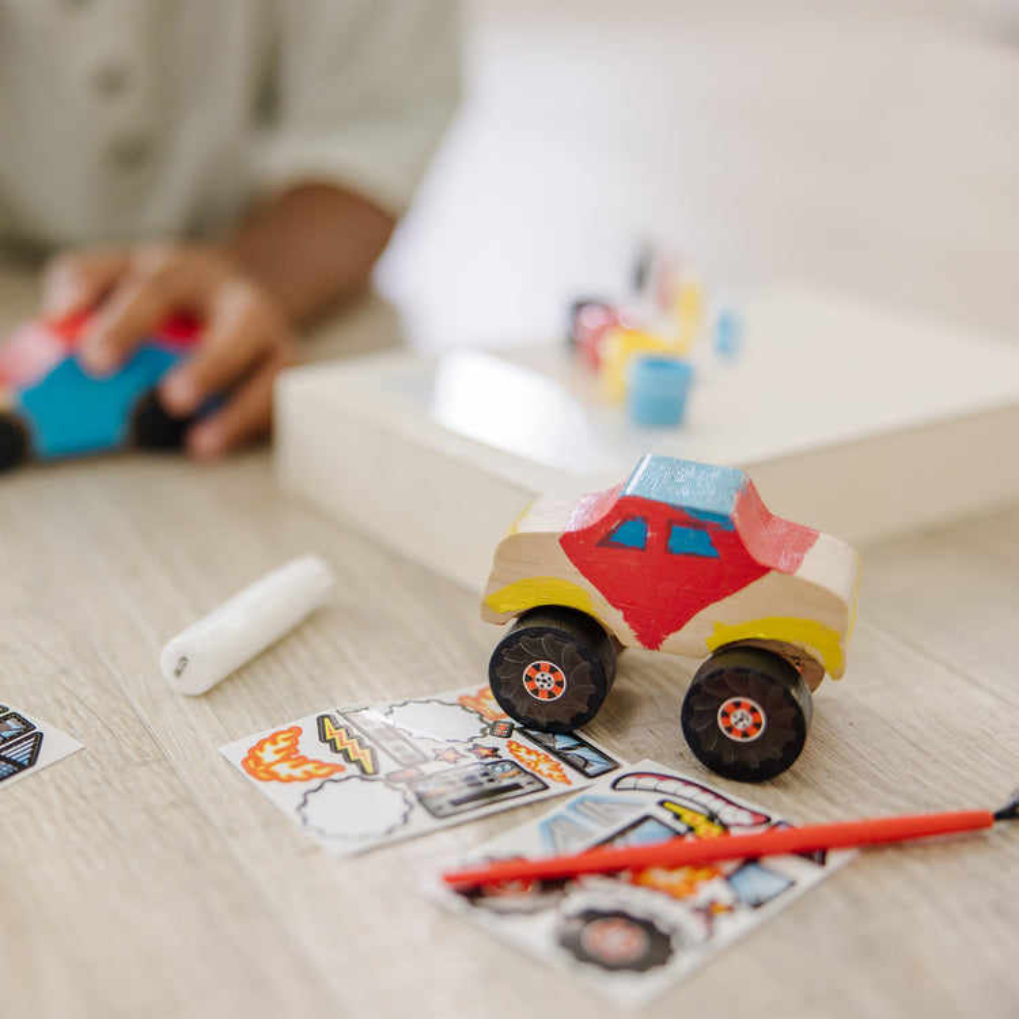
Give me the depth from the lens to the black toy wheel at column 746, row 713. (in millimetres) About 460 mm
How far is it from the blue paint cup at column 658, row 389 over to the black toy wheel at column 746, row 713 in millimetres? About 165 mm
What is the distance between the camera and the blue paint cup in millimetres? About 597 mm
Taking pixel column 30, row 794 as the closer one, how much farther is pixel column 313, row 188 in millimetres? About 446 mm
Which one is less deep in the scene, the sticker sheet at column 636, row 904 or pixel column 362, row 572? The sticker sheet at column 636, row 904
